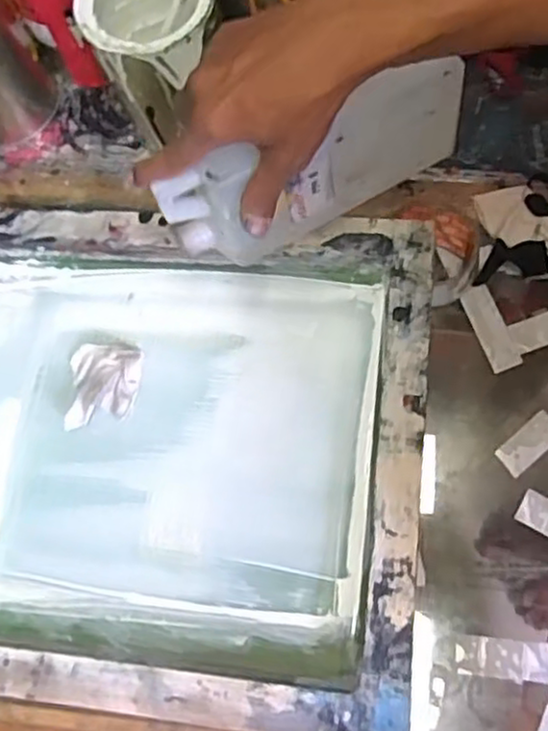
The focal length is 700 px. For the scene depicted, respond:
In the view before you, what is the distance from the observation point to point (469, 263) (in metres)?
0.58

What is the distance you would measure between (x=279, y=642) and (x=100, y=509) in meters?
0.17

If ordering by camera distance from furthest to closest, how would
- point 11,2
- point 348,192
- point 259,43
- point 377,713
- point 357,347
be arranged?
point 11,2
point 357,347
point 348,192
point 377,713
point 259,43

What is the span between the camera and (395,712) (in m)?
0.44

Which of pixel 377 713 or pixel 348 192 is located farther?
pixel 348 192

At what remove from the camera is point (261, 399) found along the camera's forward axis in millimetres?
551

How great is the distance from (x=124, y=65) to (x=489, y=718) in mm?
559

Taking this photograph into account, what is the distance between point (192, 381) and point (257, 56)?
0.889 feet

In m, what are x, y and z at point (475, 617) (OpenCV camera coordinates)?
(0.152, 0.187, 0.527)

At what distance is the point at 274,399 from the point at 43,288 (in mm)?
232

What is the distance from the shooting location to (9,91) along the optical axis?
649mm

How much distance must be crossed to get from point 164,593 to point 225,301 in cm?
22.7

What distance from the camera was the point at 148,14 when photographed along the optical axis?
2.046ft

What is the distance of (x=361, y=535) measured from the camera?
19.96 inches

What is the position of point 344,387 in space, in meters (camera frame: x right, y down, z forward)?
(0.055, 0.016, 0.538)

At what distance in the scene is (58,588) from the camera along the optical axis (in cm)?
55.0

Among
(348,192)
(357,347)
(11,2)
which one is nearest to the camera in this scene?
(348,192)

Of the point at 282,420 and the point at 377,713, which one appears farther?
the point at 282,420

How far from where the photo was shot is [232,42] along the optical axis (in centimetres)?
38.9

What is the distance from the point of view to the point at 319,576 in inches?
20.03

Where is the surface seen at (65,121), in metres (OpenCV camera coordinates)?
(-0.198, -0.235, 0.679)

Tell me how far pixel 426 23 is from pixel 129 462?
0.38 meters
